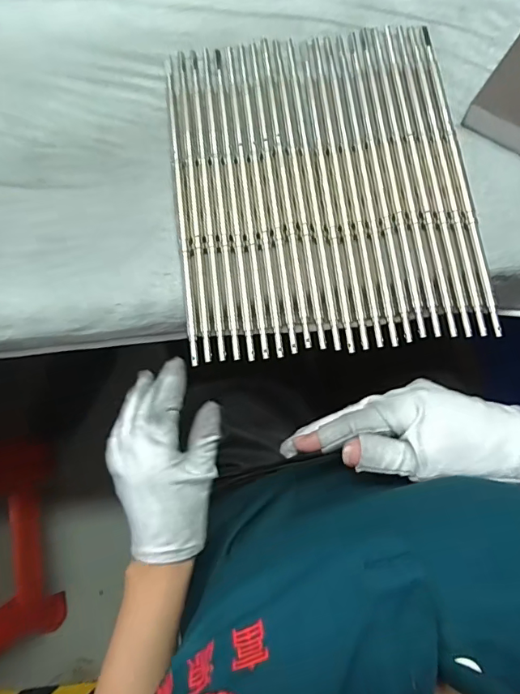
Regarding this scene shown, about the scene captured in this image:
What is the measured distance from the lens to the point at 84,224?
37.3cm

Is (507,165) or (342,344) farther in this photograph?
(507,165)

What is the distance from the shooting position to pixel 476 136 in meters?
0.371

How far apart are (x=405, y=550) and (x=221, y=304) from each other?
196mm

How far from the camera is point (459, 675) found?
0.173 meters

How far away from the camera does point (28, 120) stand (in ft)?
1.302

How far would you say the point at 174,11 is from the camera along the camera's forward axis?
0.415m

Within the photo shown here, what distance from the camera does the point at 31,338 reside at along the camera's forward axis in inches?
13.97

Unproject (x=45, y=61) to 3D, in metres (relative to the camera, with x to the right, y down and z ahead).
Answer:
(-0.183, -0.244, 0.414)

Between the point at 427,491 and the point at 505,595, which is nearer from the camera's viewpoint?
the point at 505,595

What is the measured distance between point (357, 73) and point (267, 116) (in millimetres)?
83

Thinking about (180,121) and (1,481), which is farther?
(1,481)

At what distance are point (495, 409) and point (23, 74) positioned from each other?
1.479 feet

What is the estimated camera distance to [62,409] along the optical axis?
37.86 inches

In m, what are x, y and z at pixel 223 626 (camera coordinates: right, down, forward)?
(-0.017, 0.129, 0.223)

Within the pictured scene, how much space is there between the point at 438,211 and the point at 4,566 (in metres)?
0.936

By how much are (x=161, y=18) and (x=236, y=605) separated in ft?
1.478

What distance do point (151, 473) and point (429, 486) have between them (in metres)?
0.195

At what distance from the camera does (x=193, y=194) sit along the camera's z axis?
14.39 inches

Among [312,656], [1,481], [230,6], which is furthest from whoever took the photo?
[1,481]

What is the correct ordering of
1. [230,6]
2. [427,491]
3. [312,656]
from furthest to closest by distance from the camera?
[230,6], [427,491], [312,656]

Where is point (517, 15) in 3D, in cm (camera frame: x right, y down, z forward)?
(21.0, -27.0, 39.5)

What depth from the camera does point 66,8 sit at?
0.428 metres
